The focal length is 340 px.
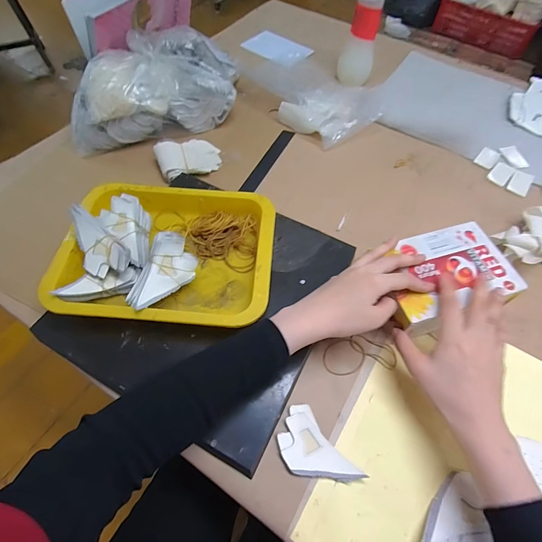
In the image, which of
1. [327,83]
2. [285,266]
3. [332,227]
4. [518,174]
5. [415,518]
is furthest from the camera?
[327,83]

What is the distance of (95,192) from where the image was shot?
445 mm

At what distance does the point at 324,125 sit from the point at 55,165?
0.463 m

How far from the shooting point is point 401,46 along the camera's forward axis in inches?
30.11

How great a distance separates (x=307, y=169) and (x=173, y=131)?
0.254m

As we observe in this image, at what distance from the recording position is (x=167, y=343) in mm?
386

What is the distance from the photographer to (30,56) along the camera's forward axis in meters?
1.642

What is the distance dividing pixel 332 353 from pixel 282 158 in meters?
0.348

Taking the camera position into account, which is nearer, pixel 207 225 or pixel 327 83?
pixel 207 225

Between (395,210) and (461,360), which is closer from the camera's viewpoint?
(461,360)

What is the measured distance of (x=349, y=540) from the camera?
316 millimetres

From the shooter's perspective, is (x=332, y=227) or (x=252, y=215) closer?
(x=252, y=215)

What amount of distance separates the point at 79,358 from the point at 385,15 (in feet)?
7.749

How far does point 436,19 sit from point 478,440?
2360mm

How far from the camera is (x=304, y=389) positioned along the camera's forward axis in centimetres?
38.7

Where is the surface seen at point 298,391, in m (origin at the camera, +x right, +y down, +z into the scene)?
(0.032, 0.139, 0.387)

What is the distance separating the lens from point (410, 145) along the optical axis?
60.5 cm

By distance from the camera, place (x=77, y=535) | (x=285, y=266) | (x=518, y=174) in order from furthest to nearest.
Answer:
(x=518, y=174)
(x=285, y=266)
(x=77, y=535)

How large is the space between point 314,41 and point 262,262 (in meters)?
0.708

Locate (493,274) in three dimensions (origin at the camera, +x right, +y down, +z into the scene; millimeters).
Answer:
(264, 4, 397)

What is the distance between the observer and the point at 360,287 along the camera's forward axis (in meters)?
0.352

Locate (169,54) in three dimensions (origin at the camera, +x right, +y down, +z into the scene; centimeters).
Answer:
(-17.2, -36.7, 56.8)

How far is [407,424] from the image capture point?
0.370 metres
